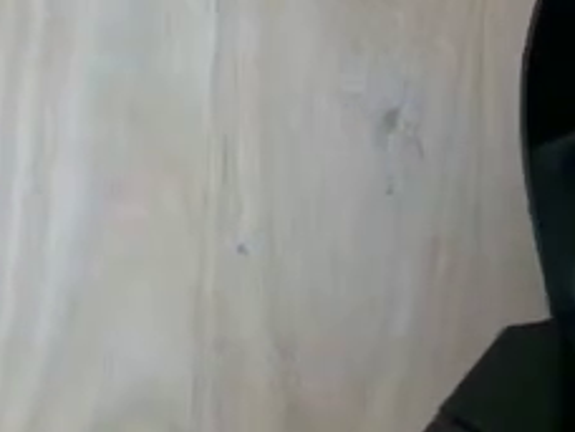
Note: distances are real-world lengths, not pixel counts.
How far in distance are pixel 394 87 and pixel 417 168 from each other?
1.5cm

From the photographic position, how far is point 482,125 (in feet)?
0.453

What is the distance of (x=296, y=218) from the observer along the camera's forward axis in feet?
0.476

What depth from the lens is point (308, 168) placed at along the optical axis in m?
0.145

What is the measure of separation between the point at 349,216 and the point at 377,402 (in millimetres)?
32

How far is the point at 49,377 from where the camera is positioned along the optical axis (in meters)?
0.153

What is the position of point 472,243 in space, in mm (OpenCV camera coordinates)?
(32, 5, 137)

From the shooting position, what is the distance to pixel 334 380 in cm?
14.1

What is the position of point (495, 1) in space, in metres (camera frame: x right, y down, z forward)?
(0.036, -0.038, 0.139)

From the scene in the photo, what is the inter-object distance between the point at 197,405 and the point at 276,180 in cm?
4.0

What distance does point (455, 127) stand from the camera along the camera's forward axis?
0.139 meters

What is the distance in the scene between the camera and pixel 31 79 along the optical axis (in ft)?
0.522

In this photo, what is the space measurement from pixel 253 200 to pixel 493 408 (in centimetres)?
8.0

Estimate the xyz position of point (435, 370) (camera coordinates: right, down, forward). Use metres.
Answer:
(0.025, 0.026, 0.137)

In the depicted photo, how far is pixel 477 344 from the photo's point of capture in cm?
13.6

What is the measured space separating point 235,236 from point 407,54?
0.044 m

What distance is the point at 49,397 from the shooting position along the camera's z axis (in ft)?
0.502

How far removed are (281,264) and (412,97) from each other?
37mm
